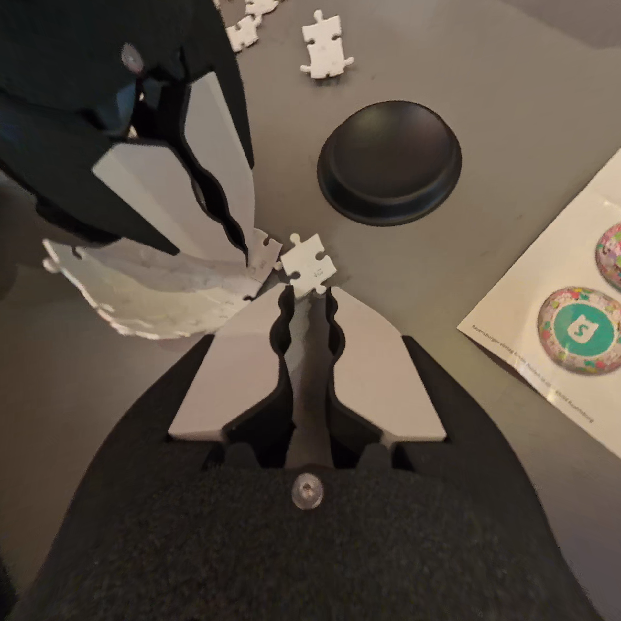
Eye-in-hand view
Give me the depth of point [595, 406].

12.8 cm

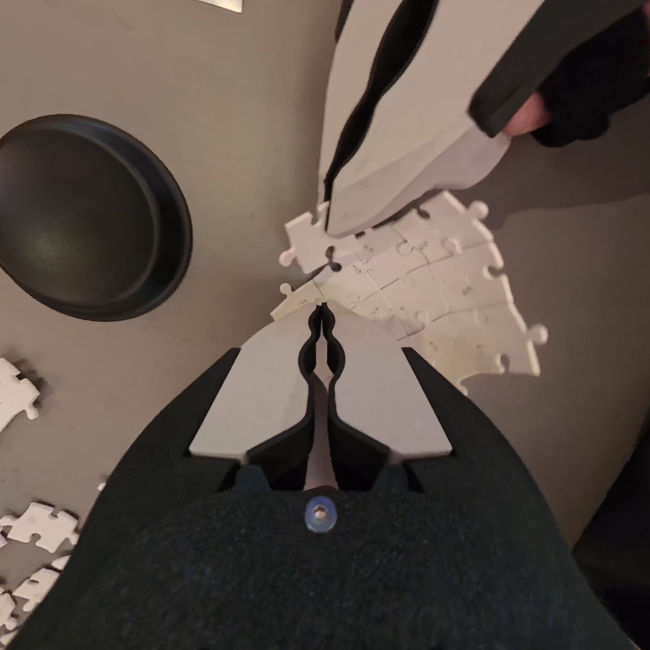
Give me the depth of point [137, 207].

11.9 cm

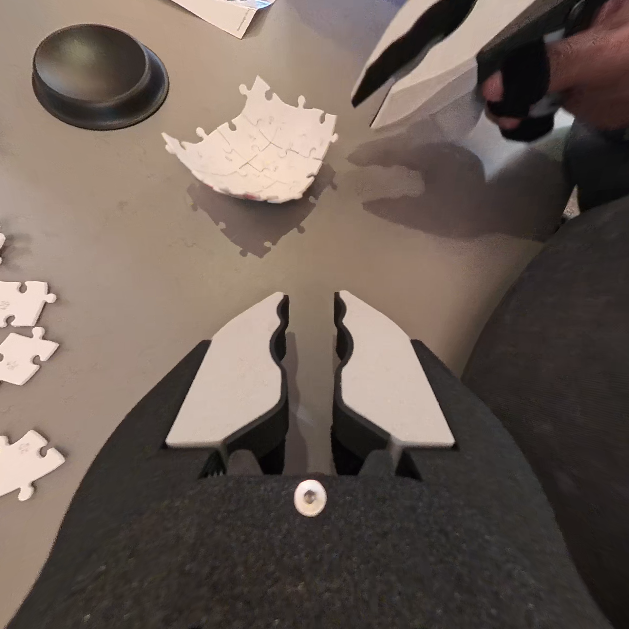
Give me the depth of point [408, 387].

7.6 cm

